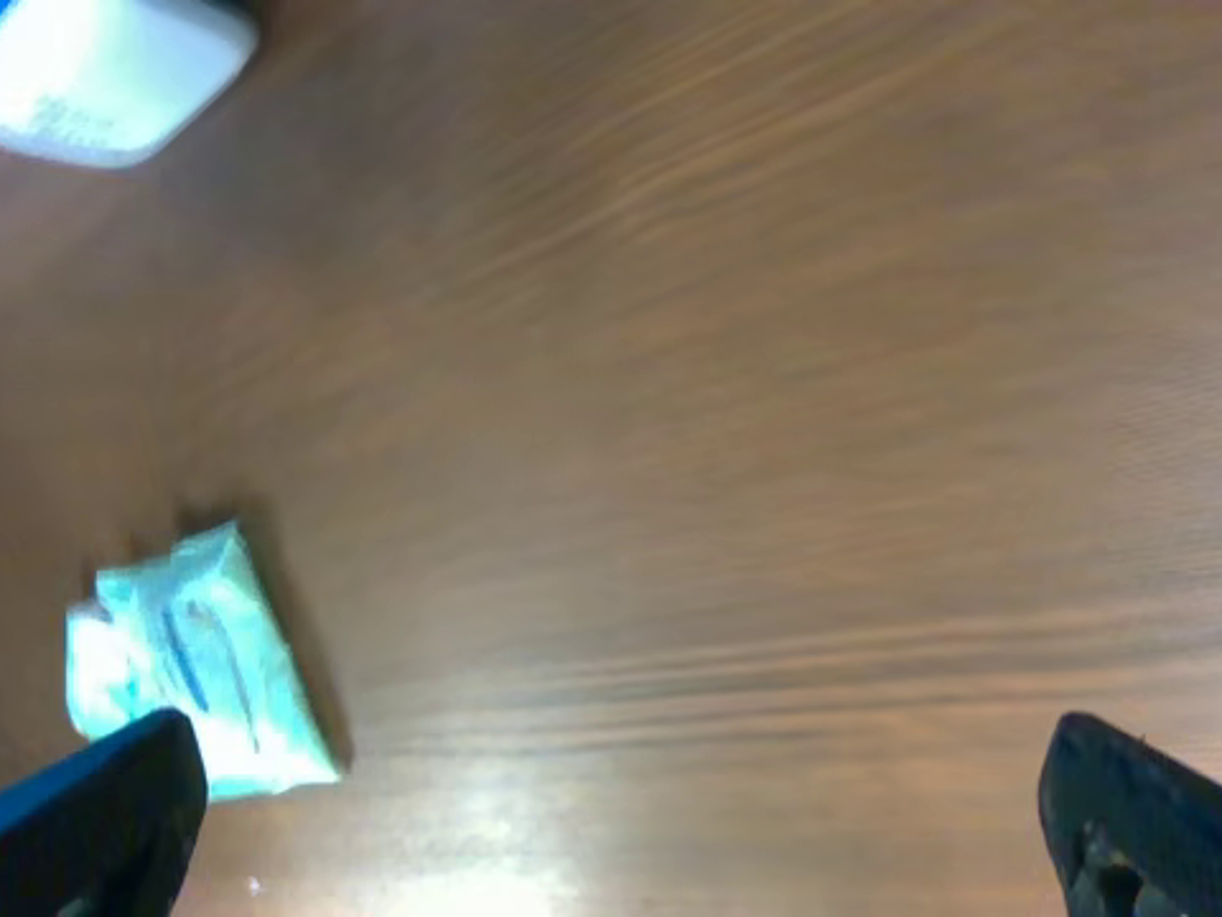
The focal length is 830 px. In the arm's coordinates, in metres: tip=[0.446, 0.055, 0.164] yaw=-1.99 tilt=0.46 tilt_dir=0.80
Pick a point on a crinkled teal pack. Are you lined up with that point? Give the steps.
Crinkled teal pack: pixel (179, 648)
Going straight down, the gripper lands at: (857, 433)
Offset right in the image: about -0.264 m
Offset up in the image: about -0.115 m
Image right, in the arm's axes = (cos(yaw), sin(yaw)) = (cos(-1.99), sin(-1.99)) = (-0.407, -0.913)
Image up, in the arm's axes = (-sin(yaw), cos(yaw)) = (0.913, -0.407)
Move = offset right * image right + offset up * image up = -0.264 * (-0.407, -0.913) + (-0.115) * (0.913, -0.407) = (0.002, 0.288) m
New position = tip + move = (0.446, 0.055) + (0.002, 0.288) = (0.448, 0.343) m
Distance to move = sqrt(0.002^2 + 0.288^2) = 0.288 m
Lined up (within 0.02 m)? 0.288 >= 0.02, so no
